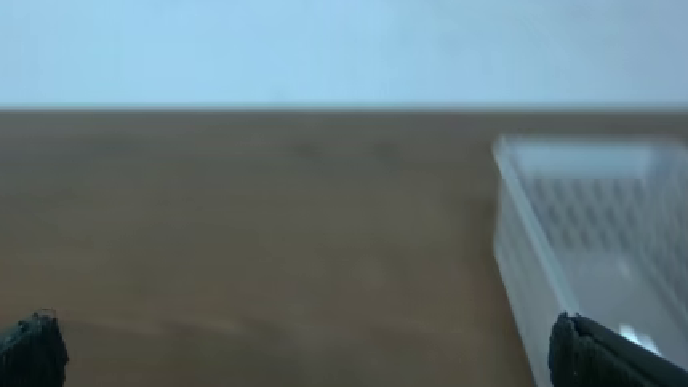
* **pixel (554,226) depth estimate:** 39 centimetres
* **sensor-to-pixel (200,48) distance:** 57 centimetres
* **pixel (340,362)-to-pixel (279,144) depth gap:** 23 centimetres
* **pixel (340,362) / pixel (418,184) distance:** 21 centimetres
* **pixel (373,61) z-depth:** 58 centimetres
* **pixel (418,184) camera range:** 49 centimetres
